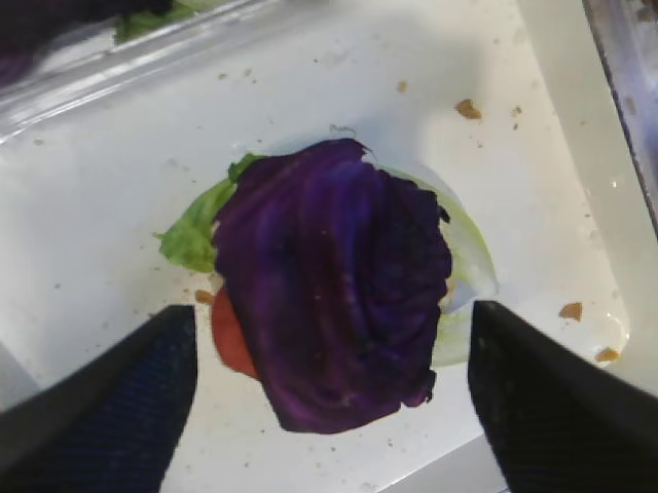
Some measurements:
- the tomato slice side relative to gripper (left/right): Left.
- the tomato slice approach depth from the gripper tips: 5 cm.
